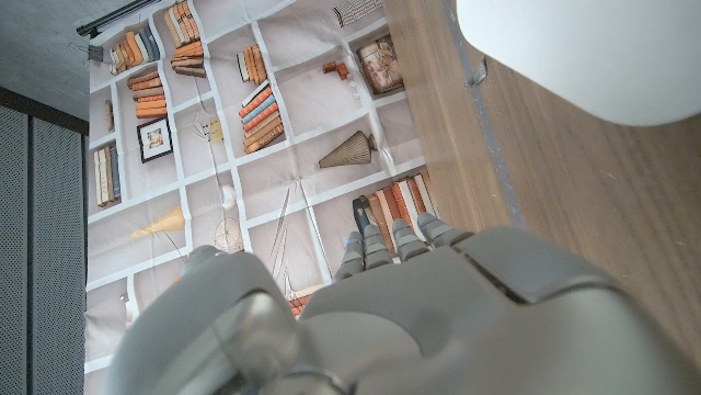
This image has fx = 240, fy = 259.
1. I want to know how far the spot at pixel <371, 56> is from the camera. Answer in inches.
22.8 inches
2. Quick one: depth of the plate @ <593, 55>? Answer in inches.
4.6 inches
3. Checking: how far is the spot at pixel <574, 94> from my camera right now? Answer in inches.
5.2 inches
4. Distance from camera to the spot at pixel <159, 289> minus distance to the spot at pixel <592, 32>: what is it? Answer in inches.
17.5 inches
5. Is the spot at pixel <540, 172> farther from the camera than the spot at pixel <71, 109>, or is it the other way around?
The spot at pixel <71, 109>
